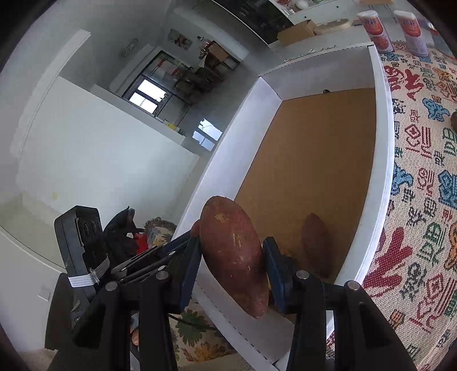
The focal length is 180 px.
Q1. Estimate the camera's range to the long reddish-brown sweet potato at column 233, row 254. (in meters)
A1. 0.100 meters

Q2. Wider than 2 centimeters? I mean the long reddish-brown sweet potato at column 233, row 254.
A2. Yes

